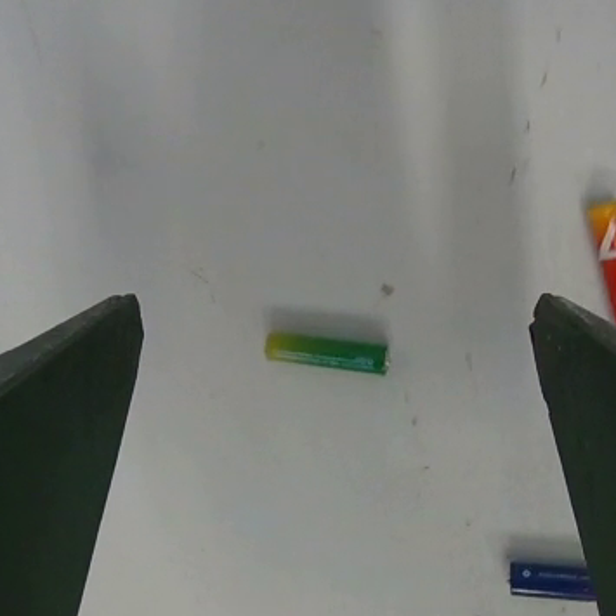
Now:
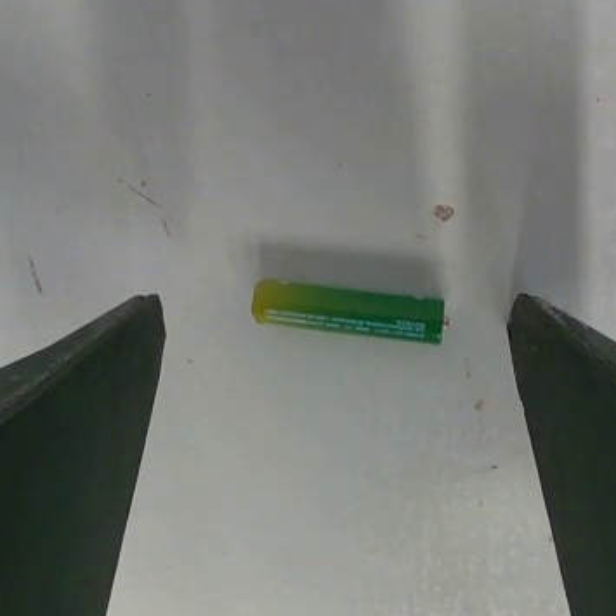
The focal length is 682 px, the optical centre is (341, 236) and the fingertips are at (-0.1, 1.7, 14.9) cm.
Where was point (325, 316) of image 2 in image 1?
[311, 354]
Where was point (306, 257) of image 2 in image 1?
[300, 318]
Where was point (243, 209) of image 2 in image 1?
[262, 285]
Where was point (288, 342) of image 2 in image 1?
[287, 373]
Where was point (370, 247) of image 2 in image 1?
[341, 310]
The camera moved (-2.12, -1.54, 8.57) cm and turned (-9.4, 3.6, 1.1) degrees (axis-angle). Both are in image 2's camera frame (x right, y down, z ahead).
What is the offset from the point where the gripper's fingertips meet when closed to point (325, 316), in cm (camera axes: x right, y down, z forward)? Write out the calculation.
Match in image 1: (311, 354)
Lens distortion: small
Without the rotation = (311, 354) rotated by (9.4, -3.6, -1.1) degrees = (270, 242)
Shift in y = 242 − 316 = -74 px
Pixels from centre = 242 − 236 = 6 px
Depth = (focal length × move down − pixels from centre × move ahead) / shift = (682 × (-1.54) − 6 × 8.57) / (-74) = (-1050.28 − 51.42) / (-74) = -1101.7 / (-74) = 14.9 cm
Right of the camera = (x − centre x) × depth / focal length = (325 − 341) × 14.9 / 682 = -0.3 cm
Down from the camera = (y − centre y) × depth / focal length = (316 − 236) × 14.9 / 682 = 1.7 cm
From the fingertips = (right, down, depth) − fingertips = (-0.3, 1.7, 14.9) − (-0.1, 1.7, 14.9) = (-0.2, 0.0, 0.0) cm
Between the fingers? yes
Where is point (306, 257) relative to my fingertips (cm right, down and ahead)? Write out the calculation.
Match in image 1: (300, 318)
Lens distortion: small
Without the rotation = (300, 318) rotated by (9.4, -3.6, -1.1) degrees = (258, 207)
Shift in y = 207 − 257 = -50 px
Pixels from centre = 207 − 236 = -29 px
Depth = (focal length × move down − pixels from centre × move ahead) / shift = (682 × (-1.54) − (-29) × 8.57) / (-50) = (-1050.28 − (-248.53)) / (-50) = -801.75 / (-50) = 16.0 cm
Right of the camera = (x − centre x) × depth / focal length = (306 − 341) × 16.0 / 682 = -0.8 cm
Down from the camera = (y − centre y) × depth / focal length = (257 − 236) × 16.0 / 682 = 0.5 cm
From the fingertips = (right, down, depth) − fingertips = (-0.8, 0.5, 16.0) − (-0.1, 1.7, 14.9) = (-0.7, -1.2, 1.1) cm
Between the fingers? no
